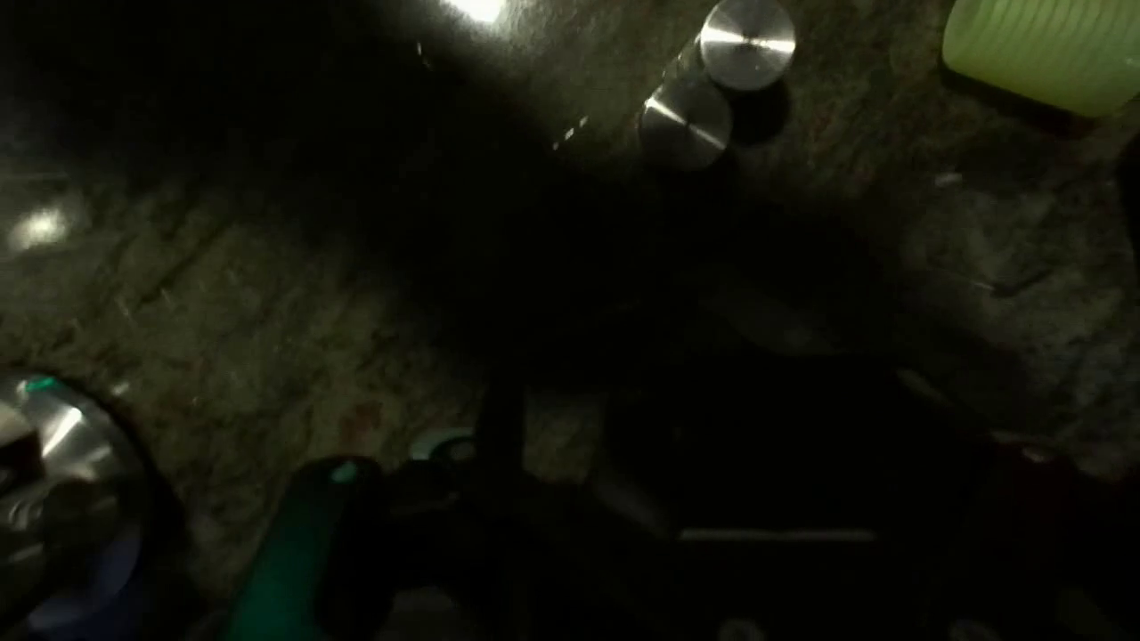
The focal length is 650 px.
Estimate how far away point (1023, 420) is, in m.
0.438
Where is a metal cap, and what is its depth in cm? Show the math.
Location: (750, 29)
Opposite edges: (700, 45), (795, 45)
Span in the image = 795 - 700 = 95 px
Actual span: about 4.3 cm
Distance from the camera = focal length * actual span / span in the image = 650 * 4.3 / 95 = 29.4 cm
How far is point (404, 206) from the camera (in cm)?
41.2
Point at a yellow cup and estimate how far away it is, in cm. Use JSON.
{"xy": [1051, 50], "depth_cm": 32.5}
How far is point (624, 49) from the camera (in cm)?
38.5
